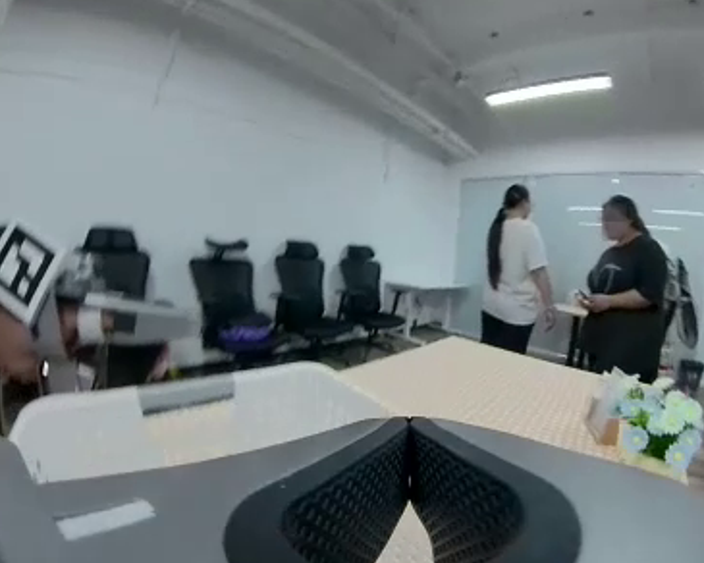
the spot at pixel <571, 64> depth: 86.9 in
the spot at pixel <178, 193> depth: 80.0 in
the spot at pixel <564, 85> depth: 71.5 in
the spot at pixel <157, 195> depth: 76.3 in
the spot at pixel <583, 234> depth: 105.6 in
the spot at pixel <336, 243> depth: 116.3 in
